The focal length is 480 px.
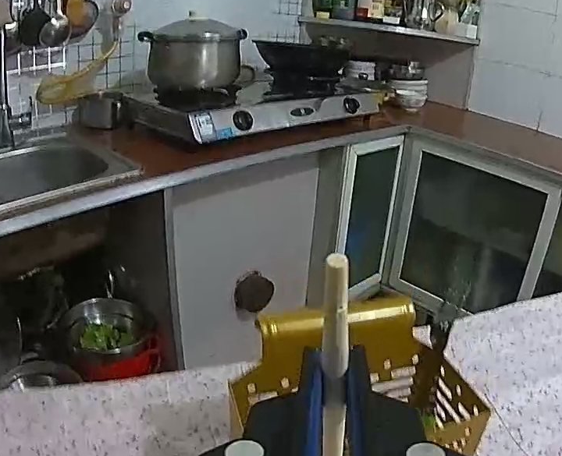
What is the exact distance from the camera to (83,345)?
1.127 m

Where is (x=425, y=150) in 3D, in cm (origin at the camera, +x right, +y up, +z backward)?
(46.8, 25.8, -151.3)

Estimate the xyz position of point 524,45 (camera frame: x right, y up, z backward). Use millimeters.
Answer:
(957, 749, -1666)

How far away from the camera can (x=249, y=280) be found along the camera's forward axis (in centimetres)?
135.2

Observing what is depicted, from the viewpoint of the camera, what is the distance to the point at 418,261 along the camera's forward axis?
168.3 centimetres

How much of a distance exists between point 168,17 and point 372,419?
1.550 metres

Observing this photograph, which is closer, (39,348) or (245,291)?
(39,348)

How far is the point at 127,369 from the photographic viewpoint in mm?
1102

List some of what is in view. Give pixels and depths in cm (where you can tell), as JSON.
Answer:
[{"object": "yellow perforated utensil basket", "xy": [459, 410]}, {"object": "pale wooden chopstick", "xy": [334, 340]}, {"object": "pot", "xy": [193, 59], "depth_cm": 111.5}, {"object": "sink", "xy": [6, 176], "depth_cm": 96.0}]

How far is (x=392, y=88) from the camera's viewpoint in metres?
1.823

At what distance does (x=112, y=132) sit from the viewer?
123.6 centimetres

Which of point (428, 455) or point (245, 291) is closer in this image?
point (428, 455)

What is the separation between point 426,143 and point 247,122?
0.661 m

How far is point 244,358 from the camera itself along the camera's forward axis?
4.821 feet

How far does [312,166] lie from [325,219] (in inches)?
7.21

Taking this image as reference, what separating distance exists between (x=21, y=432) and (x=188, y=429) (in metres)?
0.160

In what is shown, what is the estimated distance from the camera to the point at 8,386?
40.78 inches

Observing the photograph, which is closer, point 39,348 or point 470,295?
point 39,348
